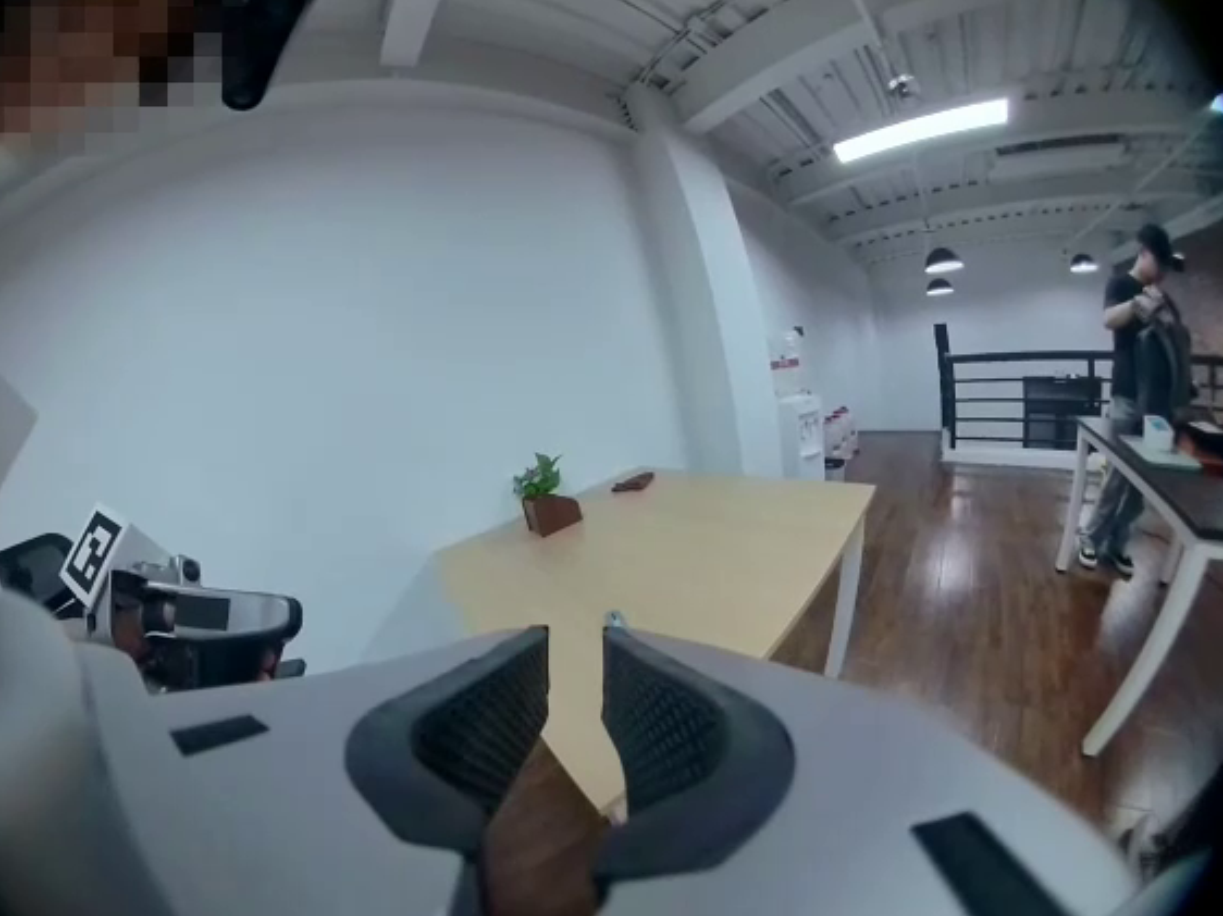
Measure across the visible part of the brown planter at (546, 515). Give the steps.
True span ≈ 16.1 cm
Edge pixels: (528, 520), (579, 507)
Span in pixels = √((579 − 528)² + (520 − 507)²) = 53 px
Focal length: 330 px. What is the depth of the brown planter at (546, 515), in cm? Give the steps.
Distance from the camera = focal length × true span ÷ span in pixels = 330 × 16.1 ÷ 53 = 100.2 cm
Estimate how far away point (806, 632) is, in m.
1.182
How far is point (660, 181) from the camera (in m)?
1.331
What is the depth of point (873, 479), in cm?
221.0
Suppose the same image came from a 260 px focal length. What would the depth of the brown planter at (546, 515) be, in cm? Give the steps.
Distance from the camera = focal length × true span ÷ span in pixels = 260 × 16.1 ÷ 53 = 79.0 cm
